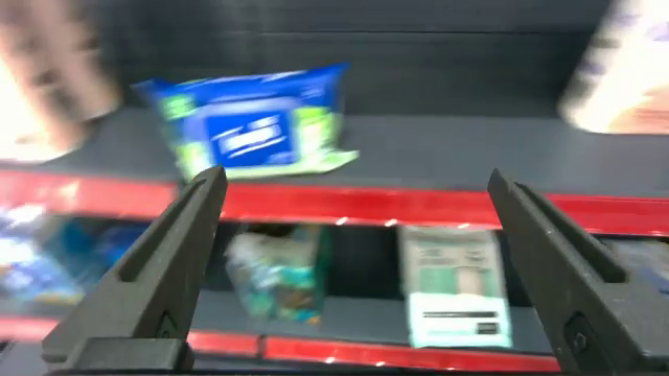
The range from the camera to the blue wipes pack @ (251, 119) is 14 inches.
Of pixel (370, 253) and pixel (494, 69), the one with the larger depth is pixel (370, 253).
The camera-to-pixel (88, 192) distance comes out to 18 inches.
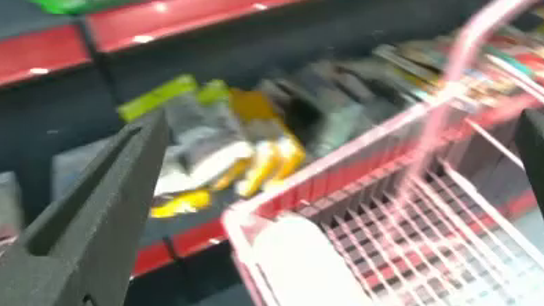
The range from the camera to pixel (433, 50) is 41 inches.
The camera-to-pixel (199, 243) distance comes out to 32 inches.
